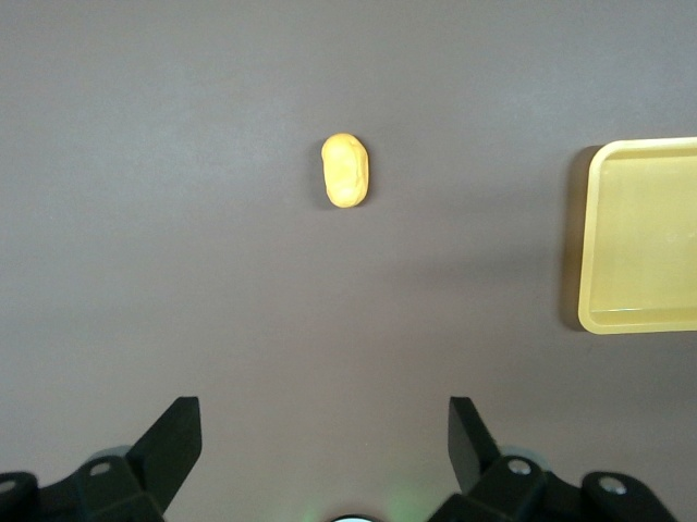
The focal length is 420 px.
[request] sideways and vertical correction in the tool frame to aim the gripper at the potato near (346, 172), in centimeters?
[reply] Move the gripper 0.4 cm right and 14.5 cm up.
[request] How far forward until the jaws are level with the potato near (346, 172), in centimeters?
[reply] Around 36.5 cm forward.
